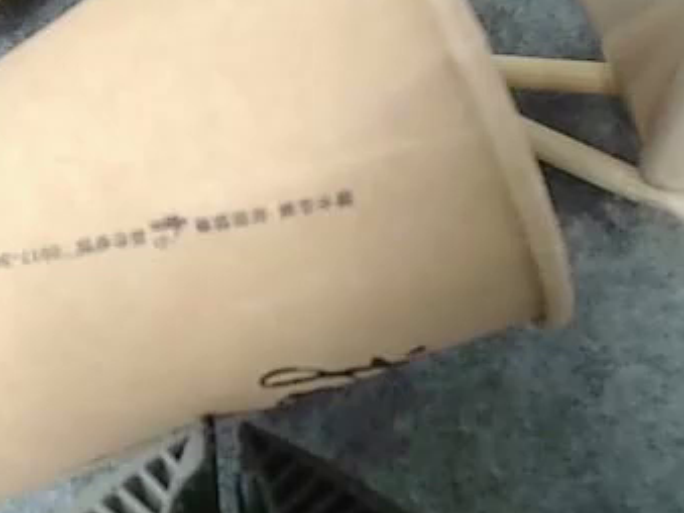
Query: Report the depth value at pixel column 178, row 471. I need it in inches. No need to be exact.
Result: It's roughly 4 in from the lens.
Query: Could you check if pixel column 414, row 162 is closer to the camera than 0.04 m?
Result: no
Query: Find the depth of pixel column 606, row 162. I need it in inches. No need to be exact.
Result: Around 6 in.
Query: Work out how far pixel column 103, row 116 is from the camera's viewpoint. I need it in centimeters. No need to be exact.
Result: It's 10 cm away.
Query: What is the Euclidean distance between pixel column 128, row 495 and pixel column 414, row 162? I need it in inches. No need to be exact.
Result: roughly 2 in
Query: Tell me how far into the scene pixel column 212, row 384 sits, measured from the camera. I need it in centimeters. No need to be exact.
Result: Maybe 11 cm.
